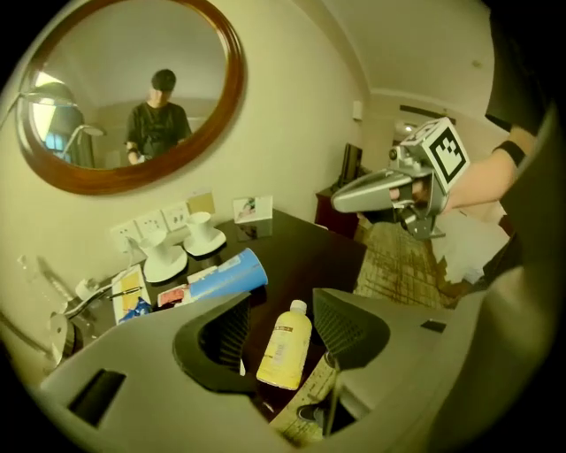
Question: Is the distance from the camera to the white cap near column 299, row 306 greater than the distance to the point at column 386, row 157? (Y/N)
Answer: N.

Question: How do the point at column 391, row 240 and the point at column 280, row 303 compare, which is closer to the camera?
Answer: point at column 280, row 303

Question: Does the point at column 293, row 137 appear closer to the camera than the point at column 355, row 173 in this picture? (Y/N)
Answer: Y.

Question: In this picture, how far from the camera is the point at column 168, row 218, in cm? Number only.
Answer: 39.0

